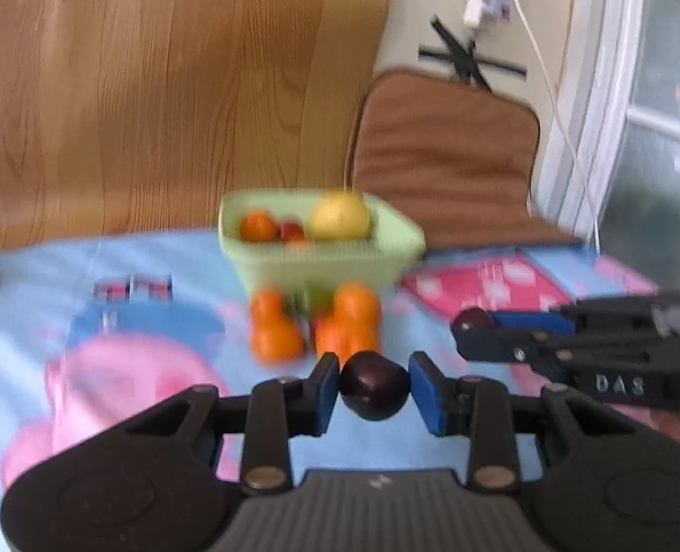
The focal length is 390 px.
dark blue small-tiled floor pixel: dark blue small-tiled floor not visible
pixel (562, 18) rearward offset from the yellow lemon at pixel (339, 219): 147 mm
pixel of the wooden board: (162, 70)
the cartoon tablecloth at pixel (136, 330) z-depth: 260 mm
can see the dark plum: yes
